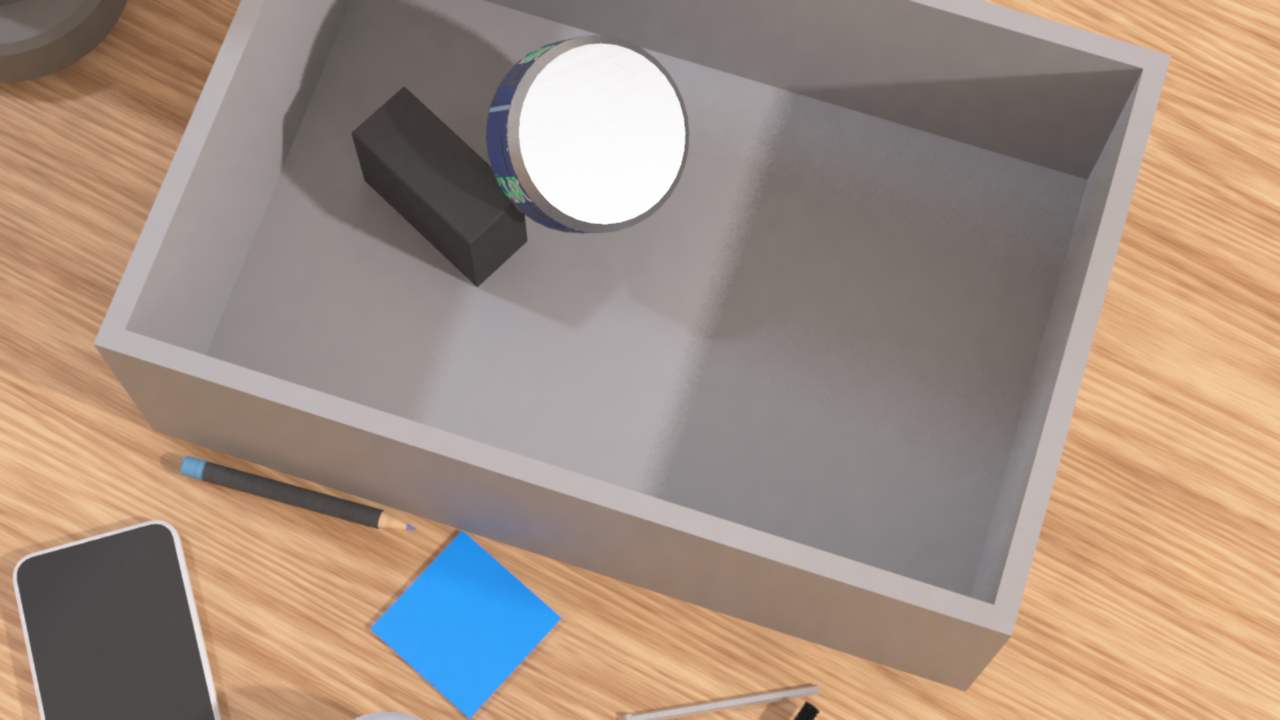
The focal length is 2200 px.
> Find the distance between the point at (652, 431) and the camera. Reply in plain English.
992 millimetres from the camera.
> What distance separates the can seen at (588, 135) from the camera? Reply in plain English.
Around 943 millimetres.
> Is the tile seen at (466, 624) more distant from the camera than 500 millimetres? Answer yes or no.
Yes.
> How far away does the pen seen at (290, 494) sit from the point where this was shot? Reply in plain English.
The depth is 975 millimetres.
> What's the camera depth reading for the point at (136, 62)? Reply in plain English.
The camera is 1052 millimetres from the point at (136, 62).
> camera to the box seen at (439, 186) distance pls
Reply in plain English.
The depth is 970 millimetres.
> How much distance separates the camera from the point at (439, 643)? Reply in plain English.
The camera is 960 millimetres from the point at (439, 643).
